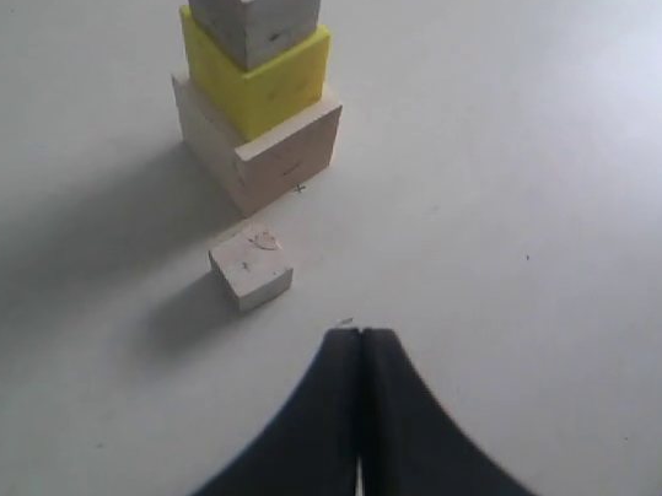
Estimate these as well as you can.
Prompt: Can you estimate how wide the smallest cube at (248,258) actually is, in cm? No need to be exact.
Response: Maybe 4 cm.

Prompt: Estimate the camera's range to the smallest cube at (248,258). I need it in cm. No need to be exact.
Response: About 38 cm from the camera.

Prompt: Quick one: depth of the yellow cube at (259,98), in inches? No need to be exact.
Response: 14 in, roughly.

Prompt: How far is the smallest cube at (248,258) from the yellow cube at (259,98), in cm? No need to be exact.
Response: roughly 10 cm

